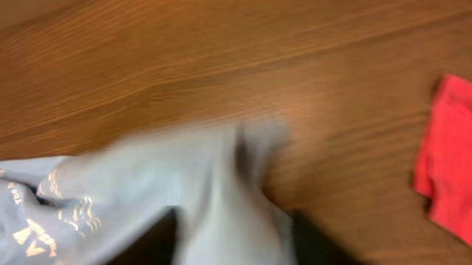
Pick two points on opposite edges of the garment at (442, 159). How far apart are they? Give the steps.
Real size: about 12.9 cm
Opposite edges: (442, 80), (442, 226)
Size in the image = 226 - 80 = 146 px
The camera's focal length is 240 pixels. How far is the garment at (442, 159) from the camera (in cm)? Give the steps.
Depth = focal length * real size / size in the image = 240 * 12.9 / 146 = 21.2 cm
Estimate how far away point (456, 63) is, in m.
0.218
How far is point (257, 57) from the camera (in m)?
0.263
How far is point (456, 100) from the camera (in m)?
0.211
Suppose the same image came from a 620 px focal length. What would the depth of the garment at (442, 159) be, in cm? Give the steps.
Depth = focal length * real size / size in the image = 620 * 12.9 / 146 = 54.8 cm
